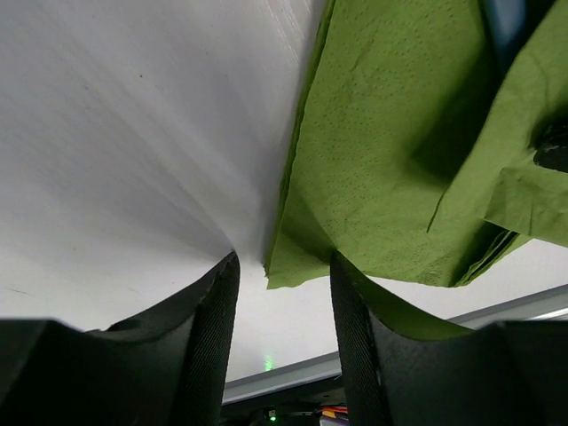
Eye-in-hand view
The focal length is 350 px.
In this image, the depth of the point at (322,342) is roughly 231 mm.
Seen from the camera, the point at (130,228) lies at a depth of 125 mm.
The depth of the point at (158,240) minus the depth of the point at (192,403) comes out to 55 mm.
